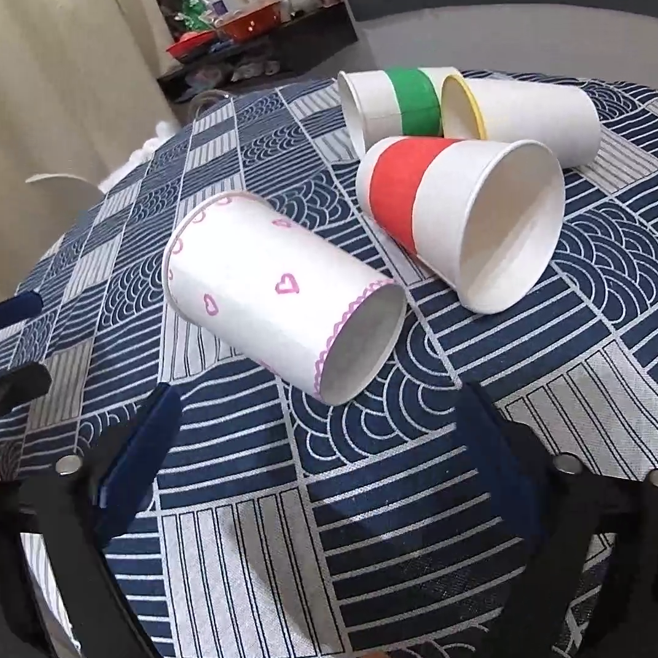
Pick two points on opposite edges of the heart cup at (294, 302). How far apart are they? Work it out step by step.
Actual span ≈ 10.7 cm
Edge pixels: (176, 229), (386, 360)
Apparent span = √((386 - 176)² + (360 - 229)²) = 248 px
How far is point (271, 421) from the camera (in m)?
0.162
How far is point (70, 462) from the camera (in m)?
0.070
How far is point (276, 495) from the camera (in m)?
0.136
